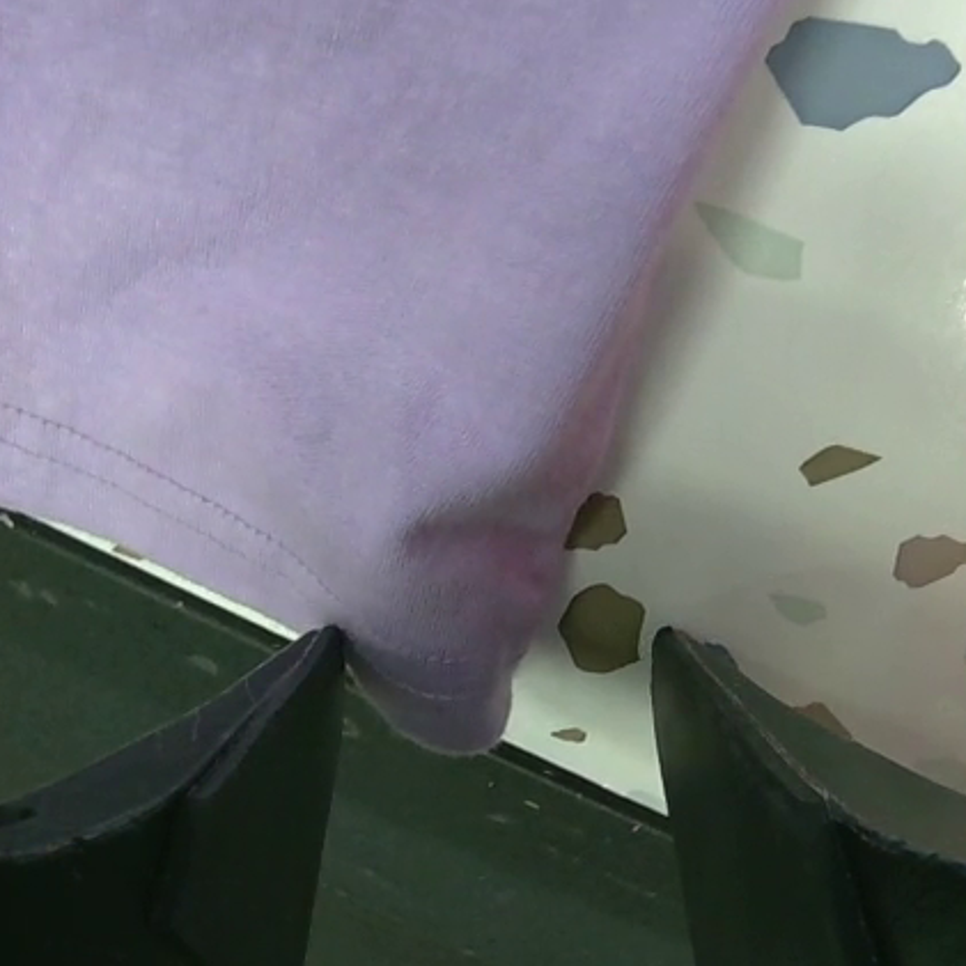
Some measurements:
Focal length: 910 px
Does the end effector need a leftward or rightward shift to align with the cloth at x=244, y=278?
left
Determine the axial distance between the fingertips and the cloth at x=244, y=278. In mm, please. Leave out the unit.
29
